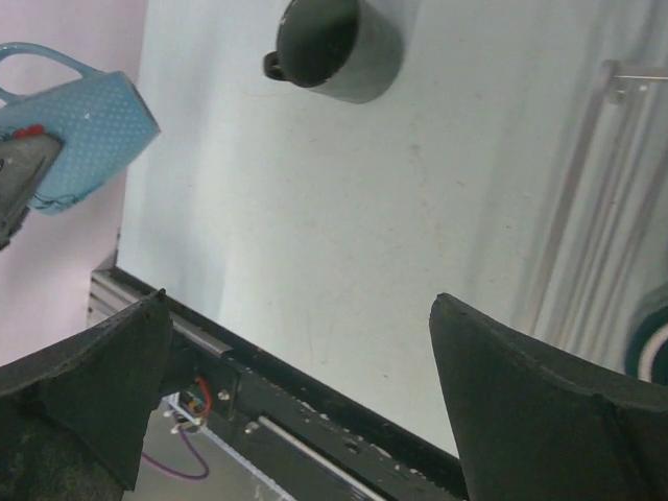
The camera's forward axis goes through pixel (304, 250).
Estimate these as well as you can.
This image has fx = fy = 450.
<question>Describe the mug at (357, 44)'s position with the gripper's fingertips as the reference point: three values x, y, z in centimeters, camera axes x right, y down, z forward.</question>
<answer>(4.4, -18.3, 21.2)</answer>
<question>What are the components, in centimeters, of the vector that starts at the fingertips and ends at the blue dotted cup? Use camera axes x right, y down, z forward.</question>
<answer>(-14.6, -11.4, 15.8)</answer>
